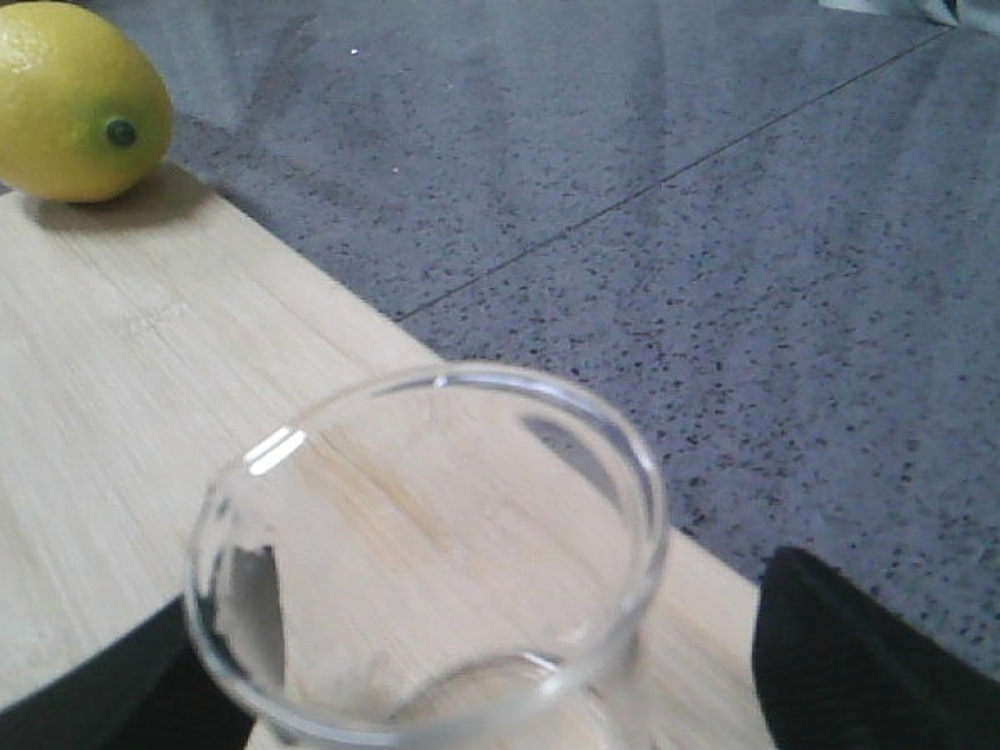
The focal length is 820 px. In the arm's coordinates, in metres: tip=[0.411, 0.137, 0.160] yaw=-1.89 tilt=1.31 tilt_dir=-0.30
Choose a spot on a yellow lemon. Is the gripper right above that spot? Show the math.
Yellow lemon: pixel (76, 99)
Spot straight below the gripper: (544, 686)
Offset right in the image ≈ -0.132 m
Offset up in the image ≈ 0.184 m
Image right, in the arm's axes = (cos(yaw), sin(yaw)) = (cos(-1.89), sin(-1.89)) = (-0.314, -0.949)
Image up, in the arm's axes = (-sin(yaw), cos(yaw)) = (0.949, -0.314)
Move = offset right · image right + offset up · image up = -0.132 · (-0.314, -0.949) + 0.184 · (0.949, -0.314) = (0.216, 0.067) m
Goal = tip + move = (0.411, 0.137) + (0.216, 0.067) = (0.627, 0.204) m
Length of the move = √(0.216² + 0.067²) = 0.226 m
Lined up (within 0.02 m)? 0.226 ≥ 0.02, so no
